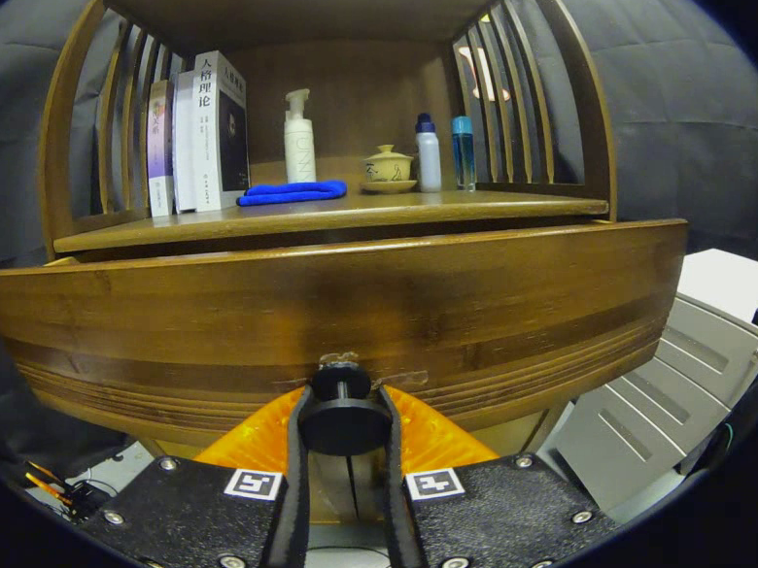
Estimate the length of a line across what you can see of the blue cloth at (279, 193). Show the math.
Real span ≈ 14.2 cm
Edges: (242, 196), (346, 188)
Span in the image = √((346 − 242)² + (196 − 188)²) = 104 px
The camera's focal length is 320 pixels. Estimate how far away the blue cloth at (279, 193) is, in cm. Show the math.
Depth = focal length × real span ÷ span in the image = 320 × 14.2 ÷ 104 = 43.7 cm
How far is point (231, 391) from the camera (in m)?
0.153
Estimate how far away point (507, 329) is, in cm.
15.1
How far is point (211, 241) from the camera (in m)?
0.227
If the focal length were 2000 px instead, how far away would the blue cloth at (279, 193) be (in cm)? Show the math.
Depth = focal length × real span ÷ span in the image = 2000 × 14.2 ÷ 104 = 273.1 cm
